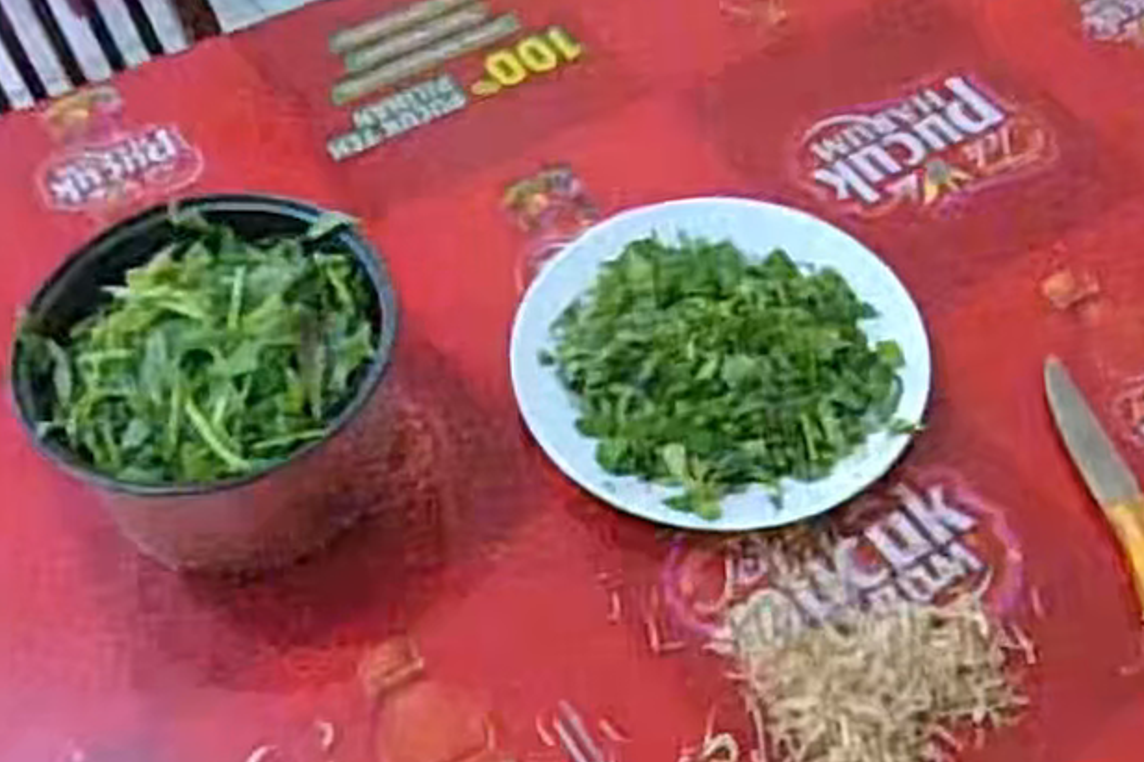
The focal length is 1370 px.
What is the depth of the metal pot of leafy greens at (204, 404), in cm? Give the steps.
Endpoints: (9, 380), (393, 380)
Physical span ≈ 19.3 cm
Span in pixels = 393 - 9 = 384 px
Distance = focal length * physical span / span in pixels = 1370 * 19.3 / 384 = 68.9 cm
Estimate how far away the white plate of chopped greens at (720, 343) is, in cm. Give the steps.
Endpoints: (508, 364), (933, 364)
Physical span ≈ 22.9 cm
Span in pixels = 933 - 508 = 425 px
Distance = focal length * physical span / span in pixels = 1370 * 22.9 / 425 = 73.8 cm
